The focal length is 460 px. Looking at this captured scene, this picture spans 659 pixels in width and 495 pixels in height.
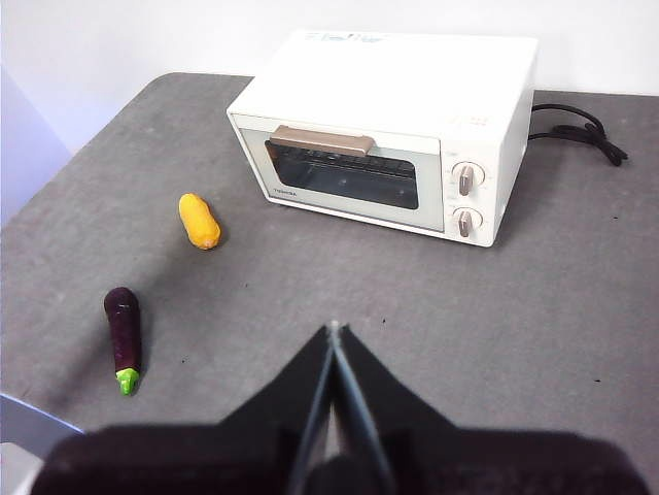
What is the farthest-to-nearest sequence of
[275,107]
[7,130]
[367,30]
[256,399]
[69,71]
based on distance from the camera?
[7,130] → [69,71] → [367,30] → [275,107] → [256,399]

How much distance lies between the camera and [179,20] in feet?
3.39

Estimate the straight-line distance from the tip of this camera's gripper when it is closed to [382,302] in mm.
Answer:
499

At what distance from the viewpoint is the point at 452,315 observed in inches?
23.44

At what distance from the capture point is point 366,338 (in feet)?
1.96

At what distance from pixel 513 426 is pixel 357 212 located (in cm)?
34.4

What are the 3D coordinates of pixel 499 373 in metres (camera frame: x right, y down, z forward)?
(0.187, 0.147, 0.538)

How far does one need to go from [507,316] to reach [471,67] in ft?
1.02

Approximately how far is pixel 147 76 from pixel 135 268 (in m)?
0.68

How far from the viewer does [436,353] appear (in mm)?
567

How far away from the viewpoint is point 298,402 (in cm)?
8.6

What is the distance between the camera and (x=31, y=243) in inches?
33.00

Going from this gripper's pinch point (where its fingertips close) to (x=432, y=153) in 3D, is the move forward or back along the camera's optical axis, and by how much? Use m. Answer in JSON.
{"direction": "forward", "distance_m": 0.397}

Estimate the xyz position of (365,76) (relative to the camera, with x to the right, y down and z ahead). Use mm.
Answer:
(35, -220, 605)

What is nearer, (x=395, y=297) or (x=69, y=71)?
(x=395, y=297)

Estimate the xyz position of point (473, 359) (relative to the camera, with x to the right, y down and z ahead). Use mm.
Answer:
(161, 135, 554)

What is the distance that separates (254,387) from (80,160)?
689 mm

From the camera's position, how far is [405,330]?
1.950ft

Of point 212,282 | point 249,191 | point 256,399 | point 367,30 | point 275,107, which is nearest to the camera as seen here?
point 256,399

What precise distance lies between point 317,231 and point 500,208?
276 millimetres

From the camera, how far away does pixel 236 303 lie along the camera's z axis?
2.205 feet

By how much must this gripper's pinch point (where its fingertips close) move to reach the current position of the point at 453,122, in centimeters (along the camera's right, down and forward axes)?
(12.8, -16.3, 38.0)

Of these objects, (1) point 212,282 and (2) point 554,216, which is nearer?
(2) point 554,216

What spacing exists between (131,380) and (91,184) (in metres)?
0.48

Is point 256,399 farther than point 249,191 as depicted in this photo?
No

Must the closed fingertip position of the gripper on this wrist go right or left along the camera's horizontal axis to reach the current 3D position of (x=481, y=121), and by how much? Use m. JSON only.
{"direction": "right", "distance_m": 0.156}

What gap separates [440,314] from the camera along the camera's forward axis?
60.0cm
